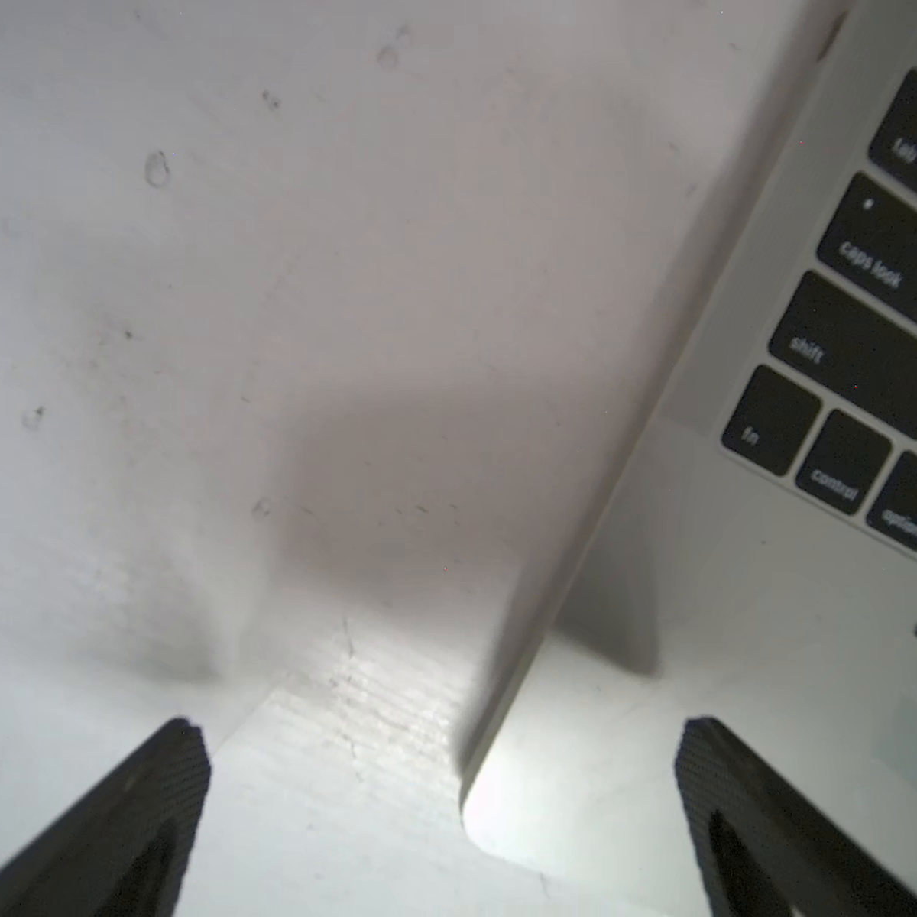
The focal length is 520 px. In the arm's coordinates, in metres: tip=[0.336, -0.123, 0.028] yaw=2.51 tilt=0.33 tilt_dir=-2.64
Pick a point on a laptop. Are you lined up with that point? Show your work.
Laptop: at (884, 568)
Going straight down, the gripper lands at: (434, 682)
Gap right in the image: about 0.099 m
Gap up in the image: about 0.022 m
Image right, in the arm's axes = (cos(yaw), sin(yaw)) = (cos(2.51), sin(2.51)) = (-0.807, 0.590)
Image up, in the arm's axes = (-sin(yaw), cos(yaw)) = (-0.590, -0.807)
Move = gap right * image right + gap up * image up = 0.099 * (-0.807, 0.590) + 0.022 * (-0.590, -0.807) = (-0.093, 0.041) m
Target = tip + move = (0.336, -0.123) + (-0.093, 0.041) = (0.243, -0.082) m
Length of the move = sqrt((-0.093)^2 + 0.041^2) = 0.102 m
Lined up (within 0.02 m)? 0.102 >= 0.02, so no
